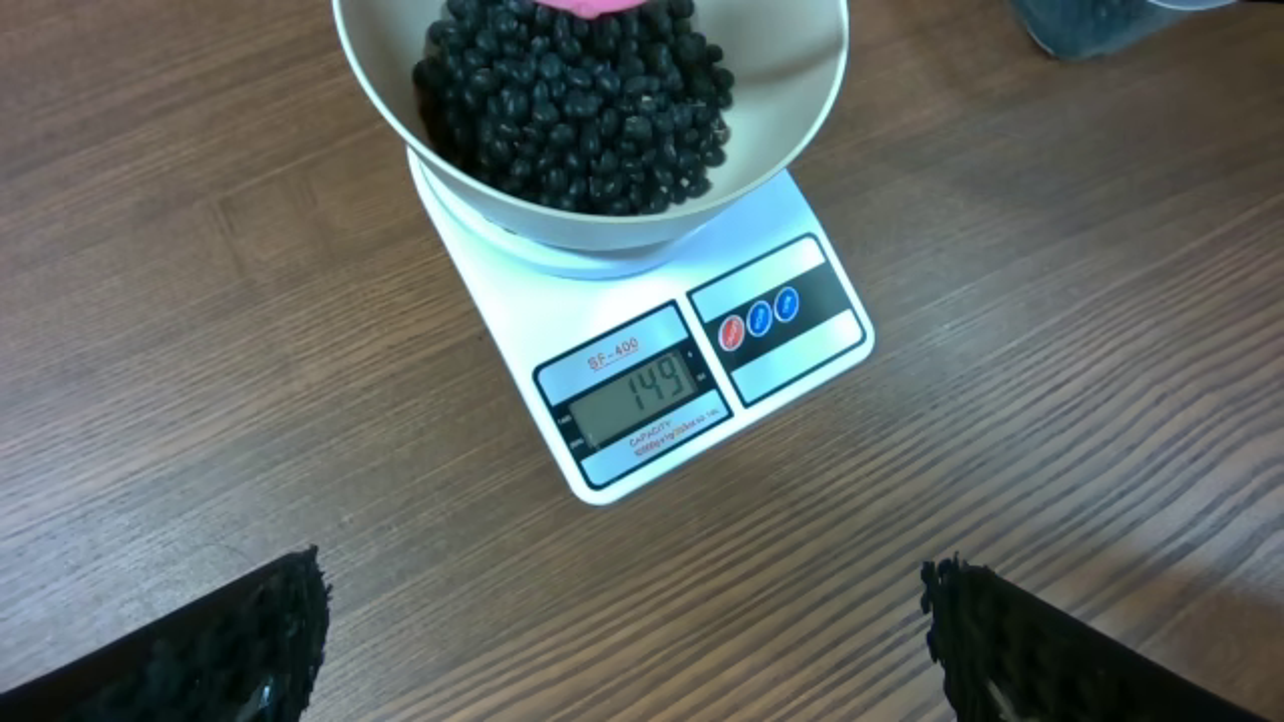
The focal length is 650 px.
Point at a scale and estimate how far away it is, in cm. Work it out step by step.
Pixel: (671, 337)
Edges: (494, 337), (793, 182)
Span in the image = sqrt((793 - 494)**2 + (337 - 182)**2) = 337 px
Physical span ~ 15.0 cm
Depth = focal length * physical span / span in the image = 650 * 15.0 / 337 = 28.9 cm
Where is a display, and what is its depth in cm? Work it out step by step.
Pixel: (657, 384)
Edges: (581, 427), (686, 370)
Span in the image = sqrt((686 - 581)**2 + (427 - 370)**2) = 119 px
Physical span ~ 5.0 cm
Depth = focal length * physical span / span in the image = 650 * 5.0 / 119 = 27.3 cm
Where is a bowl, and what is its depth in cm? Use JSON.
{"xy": [783, 37], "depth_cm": 25.4}
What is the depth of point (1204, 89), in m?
0.379
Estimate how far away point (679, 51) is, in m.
0.267
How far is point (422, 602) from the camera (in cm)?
25.7
